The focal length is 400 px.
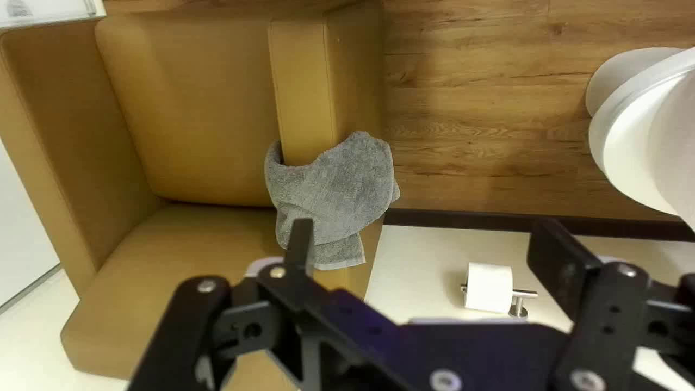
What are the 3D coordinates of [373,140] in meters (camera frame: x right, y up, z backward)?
(0.052, 0.111, -0.802)

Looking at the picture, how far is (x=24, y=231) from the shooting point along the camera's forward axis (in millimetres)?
1248

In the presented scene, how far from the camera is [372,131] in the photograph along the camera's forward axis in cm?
109.4

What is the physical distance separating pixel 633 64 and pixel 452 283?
749mm

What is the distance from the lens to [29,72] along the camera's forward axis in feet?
2.81

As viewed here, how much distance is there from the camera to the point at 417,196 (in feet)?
4.97

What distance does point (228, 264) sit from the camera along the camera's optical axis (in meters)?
0.98

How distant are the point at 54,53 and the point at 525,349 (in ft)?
3.74

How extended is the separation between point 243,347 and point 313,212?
2.097ft

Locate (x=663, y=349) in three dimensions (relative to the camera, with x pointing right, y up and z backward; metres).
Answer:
(0.091, -0.044, -0.115)

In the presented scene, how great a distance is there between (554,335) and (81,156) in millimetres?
1142

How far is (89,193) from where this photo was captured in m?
1.01

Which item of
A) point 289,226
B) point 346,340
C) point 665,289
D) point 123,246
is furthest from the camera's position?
point 123,246

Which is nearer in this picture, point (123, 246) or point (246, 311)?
point (246, 311)

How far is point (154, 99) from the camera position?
1.05m

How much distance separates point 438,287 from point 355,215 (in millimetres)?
497

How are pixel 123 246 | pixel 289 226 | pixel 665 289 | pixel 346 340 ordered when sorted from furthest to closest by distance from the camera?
pixel 123 246, pixel 289 226, pixel 665 289, pixel 346 340

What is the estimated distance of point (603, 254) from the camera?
123.0 centimetres

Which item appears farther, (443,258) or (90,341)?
(443,258)

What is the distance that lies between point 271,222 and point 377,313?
41.62 inches

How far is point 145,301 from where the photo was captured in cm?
91.9

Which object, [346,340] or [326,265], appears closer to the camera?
[346,340]

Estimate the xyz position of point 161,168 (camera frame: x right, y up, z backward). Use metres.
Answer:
(-0.539, 0.079, -1.161)
